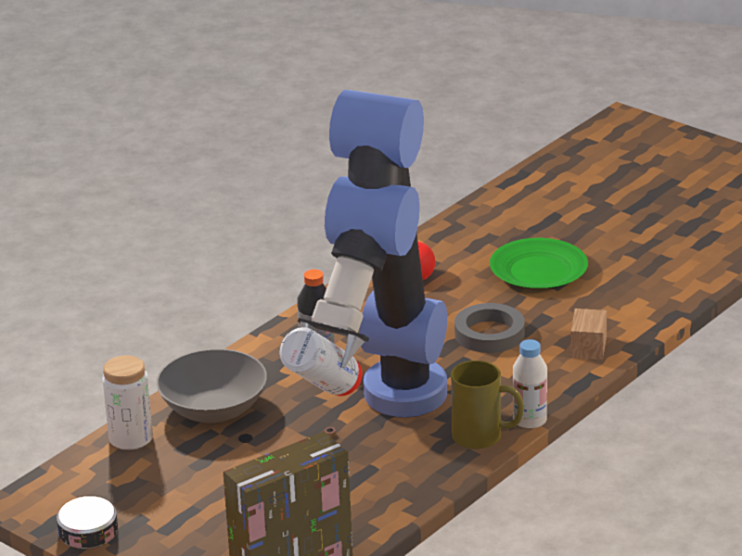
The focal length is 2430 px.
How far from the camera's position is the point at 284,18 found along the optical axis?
22.659 ft

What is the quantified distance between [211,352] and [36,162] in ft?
8.30

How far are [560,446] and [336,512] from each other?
5.864 feet

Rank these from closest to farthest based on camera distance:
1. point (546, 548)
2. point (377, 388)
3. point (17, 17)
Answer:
point (377, 388) < point (546, 548) < point (17, 17)

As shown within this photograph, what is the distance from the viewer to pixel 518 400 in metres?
3.60

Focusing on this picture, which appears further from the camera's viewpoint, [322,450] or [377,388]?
[377,388]

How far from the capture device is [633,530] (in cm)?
480.4

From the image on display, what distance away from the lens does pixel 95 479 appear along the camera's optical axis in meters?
3.59

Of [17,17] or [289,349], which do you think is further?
[17,17]

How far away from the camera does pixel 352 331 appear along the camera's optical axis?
11.083 ft

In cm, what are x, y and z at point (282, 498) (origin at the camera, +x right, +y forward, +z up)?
(-11.9, 325.8, -29.6)

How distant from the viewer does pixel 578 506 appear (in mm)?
4878

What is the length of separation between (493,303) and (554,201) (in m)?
0.40

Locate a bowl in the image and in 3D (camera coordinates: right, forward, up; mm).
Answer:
(211, 384), at (-248, 3785, -165)

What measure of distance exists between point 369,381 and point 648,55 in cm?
309.4

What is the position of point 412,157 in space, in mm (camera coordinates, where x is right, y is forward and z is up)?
(58, 3436, 170)

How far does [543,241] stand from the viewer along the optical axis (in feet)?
13.51

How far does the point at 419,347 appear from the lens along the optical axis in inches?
143.32
